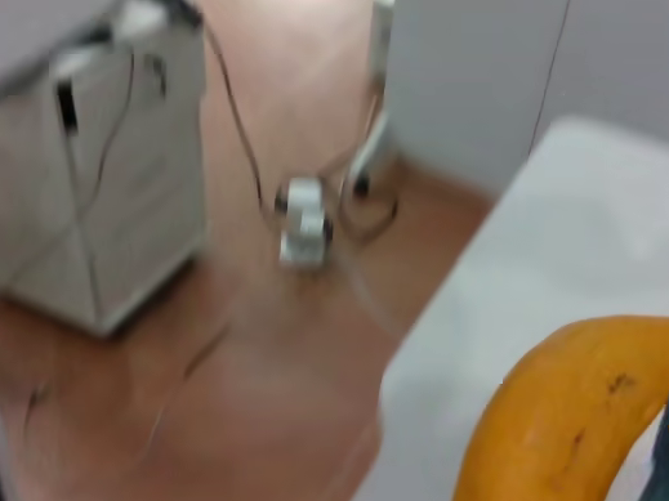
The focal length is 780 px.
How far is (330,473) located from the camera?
4.142ft

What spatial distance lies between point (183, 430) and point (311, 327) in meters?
0.316

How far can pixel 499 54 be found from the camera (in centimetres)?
160.0

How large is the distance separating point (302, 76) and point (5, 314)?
3.495 feet

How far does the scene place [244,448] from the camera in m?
1.278

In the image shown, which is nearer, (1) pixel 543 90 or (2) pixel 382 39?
(1) pixel 543 90

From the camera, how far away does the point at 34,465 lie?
122.2cm

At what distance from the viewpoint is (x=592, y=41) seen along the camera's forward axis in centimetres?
144.6

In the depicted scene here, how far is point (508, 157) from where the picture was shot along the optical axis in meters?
1.723

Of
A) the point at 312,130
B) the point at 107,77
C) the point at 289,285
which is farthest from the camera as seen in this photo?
the point at 312,130

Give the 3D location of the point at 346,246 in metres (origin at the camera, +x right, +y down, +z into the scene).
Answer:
(0.025, -0.008, 1.652)

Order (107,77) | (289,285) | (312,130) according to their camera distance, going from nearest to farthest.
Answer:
(107,77), (289,285), (312,130)

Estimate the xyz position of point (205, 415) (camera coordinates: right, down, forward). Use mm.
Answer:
(-215, 276, 1316)

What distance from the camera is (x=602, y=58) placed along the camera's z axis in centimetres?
145.1

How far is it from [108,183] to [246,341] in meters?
0.382

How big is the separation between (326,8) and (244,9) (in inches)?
10.13

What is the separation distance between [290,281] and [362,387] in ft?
0.933

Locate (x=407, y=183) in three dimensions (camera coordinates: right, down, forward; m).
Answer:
(0.173, -0.158, 1.832)

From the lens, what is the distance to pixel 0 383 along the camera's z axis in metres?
1.324

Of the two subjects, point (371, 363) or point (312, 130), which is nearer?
point (371, 363)

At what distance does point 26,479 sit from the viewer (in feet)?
3.950

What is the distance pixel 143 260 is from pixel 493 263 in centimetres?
101.1

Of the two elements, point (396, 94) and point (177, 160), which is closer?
point (177, 160)
